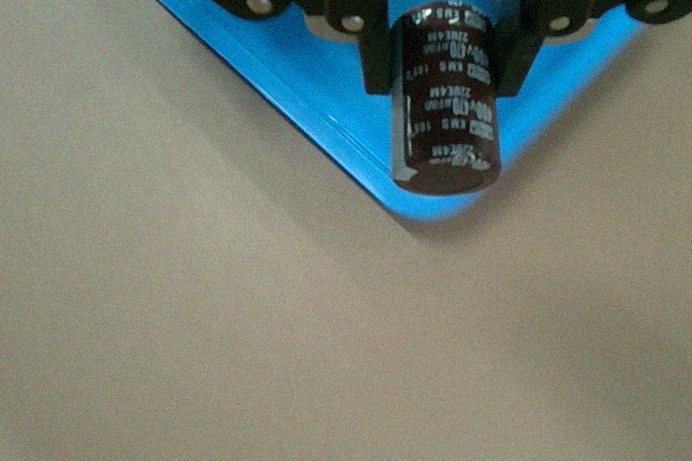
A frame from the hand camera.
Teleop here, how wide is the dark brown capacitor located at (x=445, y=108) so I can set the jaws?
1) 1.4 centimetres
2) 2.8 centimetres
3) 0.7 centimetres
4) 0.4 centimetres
2
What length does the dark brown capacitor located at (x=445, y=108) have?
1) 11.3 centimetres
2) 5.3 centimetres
2
